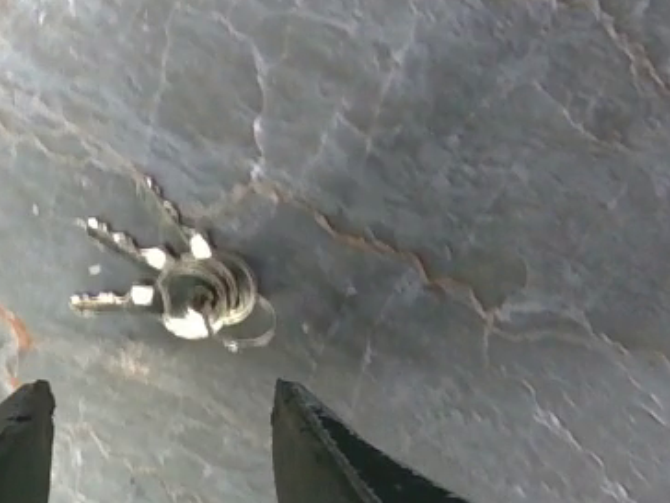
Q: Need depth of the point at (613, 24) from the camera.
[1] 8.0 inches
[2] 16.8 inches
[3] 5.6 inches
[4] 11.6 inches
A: 3
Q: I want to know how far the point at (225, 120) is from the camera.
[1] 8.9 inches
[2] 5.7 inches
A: 2
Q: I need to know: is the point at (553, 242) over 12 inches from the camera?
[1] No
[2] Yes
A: 1
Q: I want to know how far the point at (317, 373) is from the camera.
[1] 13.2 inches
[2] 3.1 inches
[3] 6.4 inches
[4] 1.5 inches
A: 3
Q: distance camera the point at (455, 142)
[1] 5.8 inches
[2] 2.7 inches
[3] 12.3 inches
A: 1
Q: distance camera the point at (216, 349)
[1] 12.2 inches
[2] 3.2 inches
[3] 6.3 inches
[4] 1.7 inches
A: 3
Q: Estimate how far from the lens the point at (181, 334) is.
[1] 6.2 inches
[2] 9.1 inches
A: 1
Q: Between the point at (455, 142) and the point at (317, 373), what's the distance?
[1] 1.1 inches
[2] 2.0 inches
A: 2
